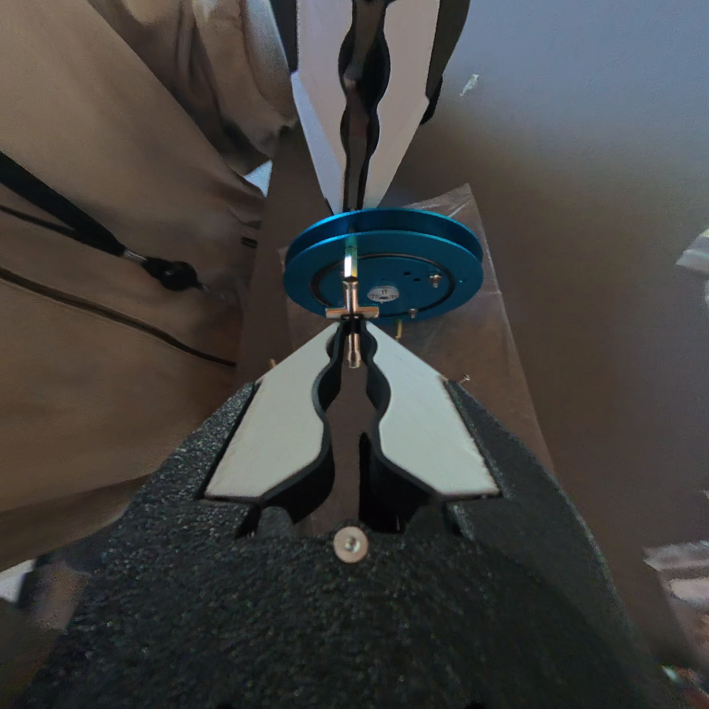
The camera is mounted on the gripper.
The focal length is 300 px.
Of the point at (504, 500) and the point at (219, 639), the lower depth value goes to the point at (219, 639).
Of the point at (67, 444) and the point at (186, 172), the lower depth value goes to the point at (67, 444).
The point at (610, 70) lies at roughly 9.4 in from the camera.
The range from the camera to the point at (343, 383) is 9.6 in.
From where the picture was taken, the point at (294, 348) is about 10.3 in away.
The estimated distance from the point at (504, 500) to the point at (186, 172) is 14.3 in.
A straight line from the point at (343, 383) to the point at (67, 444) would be 7.9 in long.
